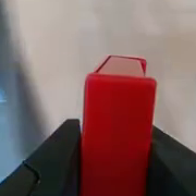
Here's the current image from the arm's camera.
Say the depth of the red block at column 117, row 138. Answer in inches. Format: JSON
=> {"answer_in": 3.3}
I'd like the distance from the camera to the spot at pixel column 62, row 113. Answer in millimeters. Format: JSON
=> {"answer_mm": 267}
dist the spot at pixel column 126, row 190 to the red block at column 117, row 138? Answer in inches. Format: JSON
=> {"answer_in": 0.5}
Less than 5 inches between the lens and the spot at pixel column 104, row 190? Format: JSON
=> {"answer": true}
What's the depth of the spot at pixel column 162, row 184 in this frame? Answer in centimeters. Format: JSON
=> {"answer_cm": 7.8}
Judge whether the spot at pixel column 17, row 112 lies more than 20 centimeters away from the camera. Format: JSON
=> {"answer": true}
